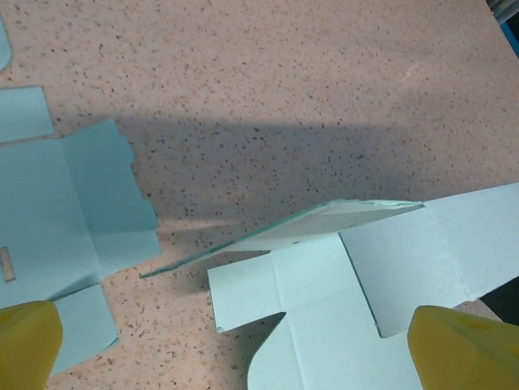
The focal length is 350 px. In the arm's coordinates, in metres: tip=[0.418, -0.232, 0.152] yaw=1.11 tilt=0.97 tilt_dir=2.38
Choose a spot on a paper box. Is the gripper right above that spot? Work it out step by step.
Paper box: at (347, 302)
Where the gripper would land: (144, 341)
Gap right in the image ≈ 0.145 m
Gap up in the image ≈ 0.030 m
Image right, in the arm's axes = (cos(yaw), sin(yaw)) = (cos(1.11), sin(1.11)) = (0.445, 0.896)
Image up, in the arm's axes = (-sin(yaw), cos(yaw)) = (-0.896, 0.445)
Move = gap right · image right + gap up · image up = 0.145 · (0.445, 0.896) + 0.030 · (-0.896, 0.445) = (0.038, 0.143) m
Target = tip + move = (0.418, -0.232) + (0.038, 0.143) = (0.456, -0.089) m
Length of the move = √(0.038² + 0.143²) = 0.148 m
Lined up (within 0.02 m)? 0.148 ≥ 0.02, so no
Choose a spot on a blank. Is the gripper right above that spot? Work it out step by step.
Blank: at (21, 220)
Where the gripper would land: (144, 341)
Gap right in the image ≈ -0.079 m
Gap up in the image ≈ 0.063 m
Image right, in the arm's axes = (cos(yaw), sin(yaw)) = (cos(1.11), sin(1.11)) = (0.445, 0.896)
Image up, in the arm's axes = (-sin(yaw), cos(yaw)) = (-0.896, 0.445)
Move = gap right · image right + gap up · image up = -0.079 · (0.445, 0.896) + 0.063 · (-0.896, 0.445) = (-0.092, -0.043) m
Target = tip + move = (0.418, -0.232) + (-0.092, -0.043) = (0.326, -0.275) m
Length of the move = √((-0.092)² + (-0.043)²) = 0.102 m
Lined up (within 0.02 m)? 0.102 ≥ 0.02, so no
